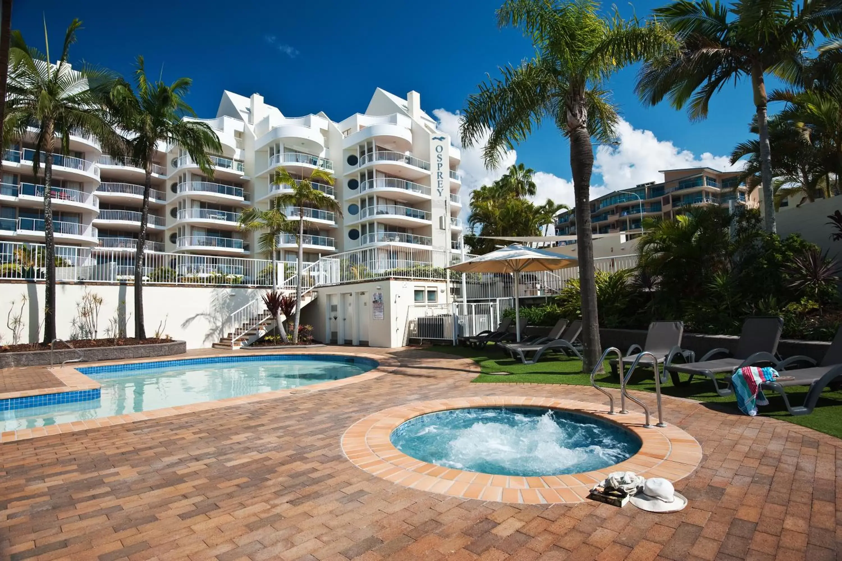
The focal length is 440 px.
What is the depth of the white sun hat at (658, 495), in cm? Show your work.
Opposite edges: (629, 500), (687, 500)
Real size ≈ 39.7 cm
Size in pixels = 687 − 629 = 58 px
Depth = focal length × real size ÷ size in pixels = 440 × 39.7 ÷ 58 = 301.2 cm
